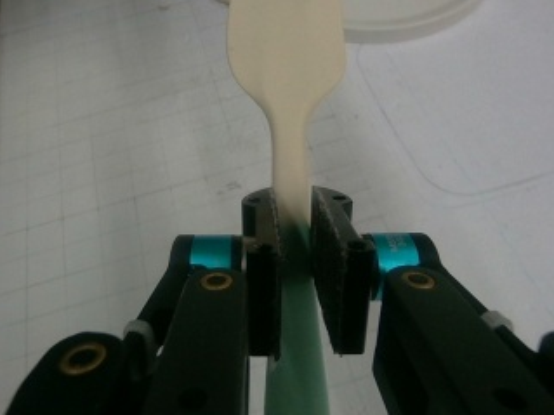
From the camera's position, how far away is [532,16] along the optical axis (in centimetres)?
28.8

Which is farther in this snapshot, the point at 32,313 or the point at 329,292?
the point at 32,313

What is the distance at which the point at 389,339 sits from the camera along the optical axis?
0.071 m

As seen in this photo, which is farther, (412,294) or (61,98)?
(61,98)

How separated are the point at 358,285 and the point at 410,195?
16.8cm

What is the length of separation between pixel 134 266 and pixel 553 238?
9.30 inches

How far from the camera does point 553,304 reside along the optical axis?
0.656 ft

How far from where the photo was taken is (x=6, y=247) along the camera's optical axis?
0.743 feet

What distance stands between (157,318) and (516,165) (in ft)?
0.789

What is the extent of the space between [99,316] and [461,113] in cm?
25.7

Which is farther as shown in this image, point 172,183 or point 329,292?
point 172,183

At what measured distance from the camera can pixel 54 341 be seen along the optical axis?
201 millimetres

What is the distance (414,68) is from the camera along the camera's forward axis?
27.3 centimetres

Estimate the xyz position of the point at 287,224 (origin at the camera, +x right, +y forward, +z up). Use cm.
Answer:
(0.2, 9.5, -0.4)

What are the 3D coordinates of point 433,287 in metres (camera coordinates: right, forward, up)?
(0.028, 0.068, -0.014)

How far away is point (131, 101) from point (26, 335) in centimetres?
16.9

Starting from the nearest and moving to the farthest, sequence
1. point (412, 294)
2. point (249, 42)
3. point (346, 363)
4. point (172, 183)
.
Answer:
1. point (412, 294)
2. point (249, 42)
3. point (346, 363)
4. point (172, 183)

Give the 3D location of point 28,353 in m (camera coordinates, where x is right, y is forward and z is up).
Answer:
(-0.137, 0.199, -0.081)

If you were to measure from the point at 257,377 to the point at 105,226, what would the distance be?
129 millimetres

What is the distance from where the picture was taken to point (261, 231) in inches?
3.22

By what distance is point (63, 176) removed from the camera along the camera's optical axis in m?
0.247

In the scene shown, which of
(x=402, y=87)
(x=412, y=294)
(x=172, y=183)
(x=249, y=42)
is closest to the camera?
(x=412, y=294)

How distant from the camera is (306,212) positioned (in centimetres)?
9.7
